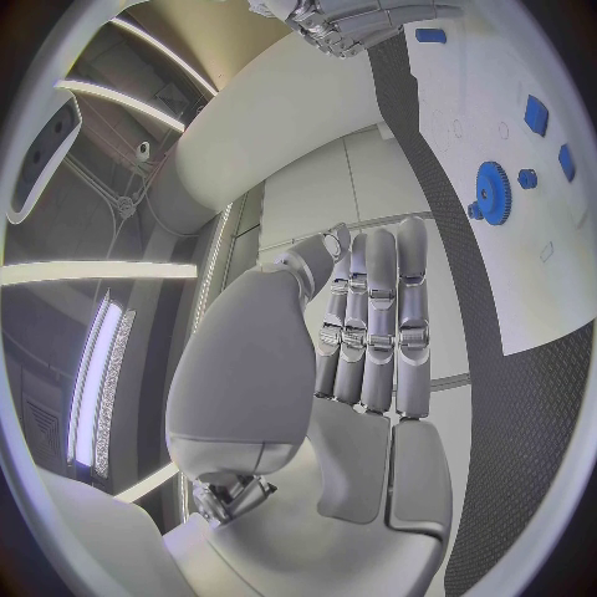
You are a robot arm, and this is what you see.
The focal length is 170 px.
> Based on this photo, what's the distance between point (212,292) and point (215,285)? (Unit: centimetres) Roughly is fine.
About 9 cm.
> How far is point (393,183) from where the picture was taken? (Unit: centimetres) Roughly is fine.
About 104 cm.
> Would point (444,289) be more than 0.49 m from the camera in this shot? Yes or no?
Yes.
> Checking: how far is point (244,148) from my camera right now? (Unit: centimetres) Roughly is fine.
About 109 cm.
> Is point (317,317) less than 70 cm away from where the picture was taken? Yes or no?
No.
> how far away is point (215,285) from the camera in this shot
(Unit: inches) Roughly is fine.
About 69 in.
